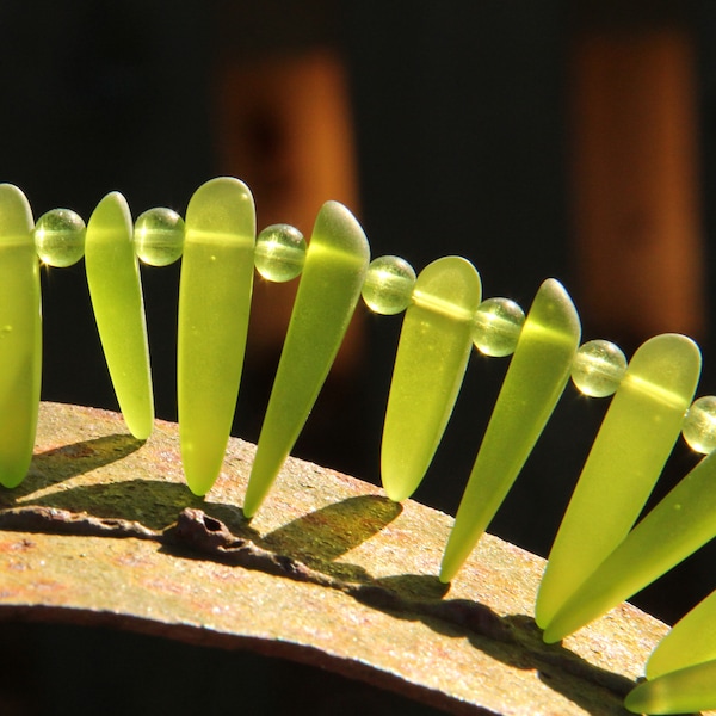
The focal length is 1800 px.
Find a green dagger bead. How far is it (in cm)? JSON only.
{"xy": [310, 340], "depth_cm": 12.3}
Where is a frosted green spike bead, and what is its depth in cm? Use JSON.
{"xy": [213, 322], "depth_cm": 12.4}
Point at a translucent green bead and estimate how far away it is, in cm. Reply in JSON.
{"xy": [388, 285], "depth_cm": 12.5}
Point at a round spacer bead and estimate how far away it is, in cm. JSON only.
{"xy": [159, 236], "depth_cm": 12.5}
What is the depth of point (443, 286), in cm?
12.5
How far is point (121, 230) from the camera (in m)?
0.126
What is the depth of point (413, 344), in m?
0.127
